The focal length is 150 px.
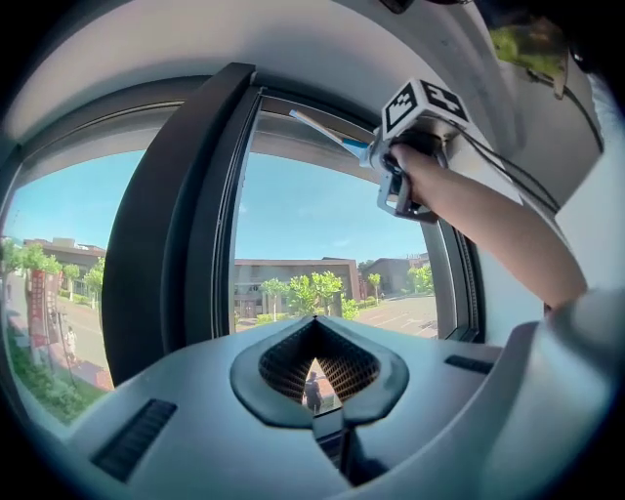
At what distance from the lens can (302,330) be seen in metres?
0.09

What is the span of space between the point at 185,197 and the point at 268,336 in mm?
164

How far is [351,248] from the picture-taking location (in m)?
0.50

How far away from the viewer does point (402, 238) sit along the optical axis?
0.60 meters

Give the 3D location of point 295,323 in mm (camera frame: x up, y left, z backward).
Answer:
(-52, 11, -92)

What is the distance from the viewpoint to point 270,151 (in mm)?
441

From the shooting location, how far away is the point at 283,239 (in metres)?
0.43

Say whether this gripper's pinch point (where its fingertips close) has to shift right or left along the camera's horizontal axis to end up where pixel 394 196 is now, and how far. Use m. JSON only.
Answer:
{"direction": "right", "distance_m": 0.102}

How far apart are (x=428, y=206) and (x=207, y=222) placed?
0.847ft

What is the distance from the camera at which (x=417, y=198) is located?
155 millimetres

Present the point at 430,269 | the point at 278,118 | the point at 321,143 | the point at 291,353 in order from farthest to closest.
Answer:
1. the point at 430,269
2. the point at 321,143
3. the point at 278,118
4. the point at 291,353

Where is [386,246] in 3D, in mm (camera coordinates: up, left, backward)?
(2, -298, -553)

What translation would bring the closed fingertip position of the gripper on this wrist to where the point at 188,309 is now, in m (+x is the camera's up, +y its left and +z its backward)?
(-0.009, 0.132, -0.006)

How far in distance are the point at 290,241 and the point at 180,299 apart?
0.34 m

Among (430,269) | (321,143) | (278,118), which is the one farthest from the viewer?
(430,269)

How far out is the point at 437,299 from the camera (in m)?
0.56

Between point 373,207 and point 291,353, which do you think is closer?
point 291,353

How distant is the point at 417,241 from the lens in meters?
0.63

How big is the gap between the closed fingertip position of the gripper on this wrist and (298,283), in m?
0.32

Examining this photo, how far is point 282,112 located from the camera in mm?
355

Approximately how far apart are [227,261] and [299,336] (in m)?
0.14

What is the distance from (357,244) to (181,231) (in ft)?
1.61

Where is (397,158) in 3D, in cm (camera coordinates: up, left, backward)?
(11.7, -11.3, -16.0)

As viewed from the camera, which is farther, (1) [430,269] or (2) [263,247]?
(1) [430,269]

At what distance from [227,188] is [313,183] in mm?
367

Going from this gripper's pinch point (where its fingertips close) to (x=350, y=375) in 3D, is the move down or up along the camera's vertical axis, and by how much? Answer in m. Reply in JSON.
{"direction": "down", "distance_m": 0.022}

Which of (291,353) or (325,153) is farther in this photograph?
(325,153)
